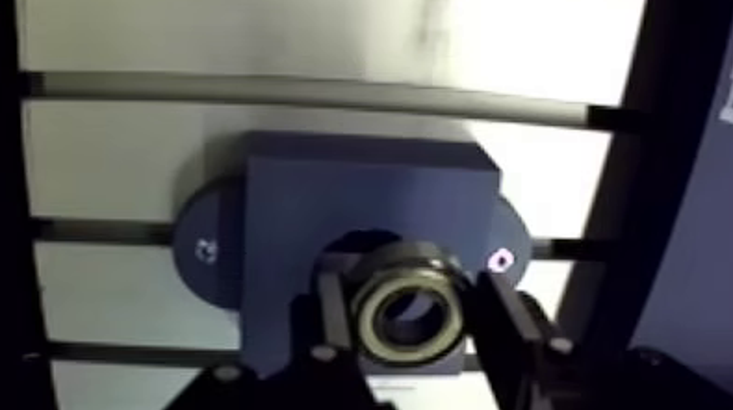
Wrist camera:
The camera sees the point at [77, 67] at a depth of 7.8 inches.
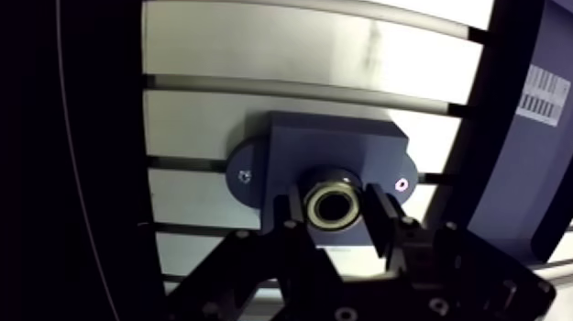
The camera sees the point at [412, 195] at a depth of 9.0 inches.
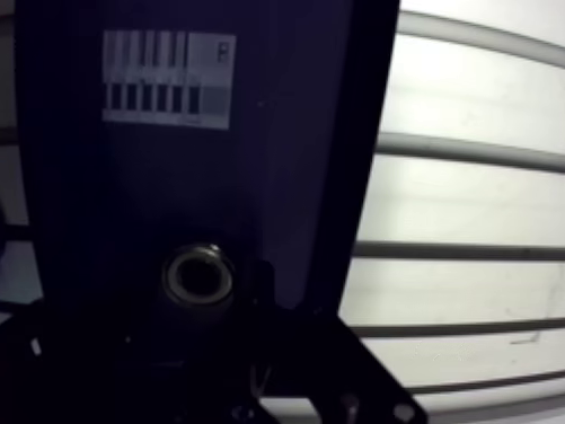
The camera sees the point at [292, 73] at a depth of 5.9 inches.
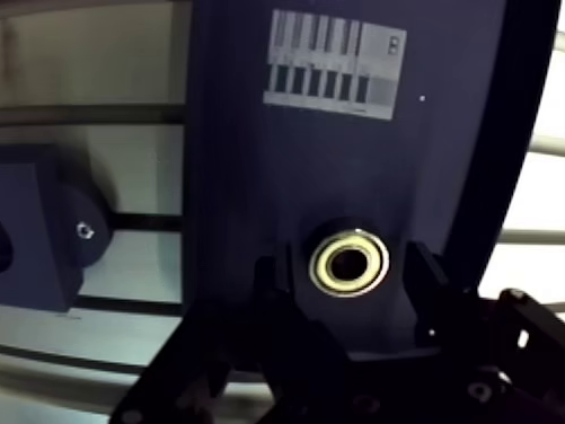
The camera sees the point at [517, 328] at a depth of 4.7 inches.
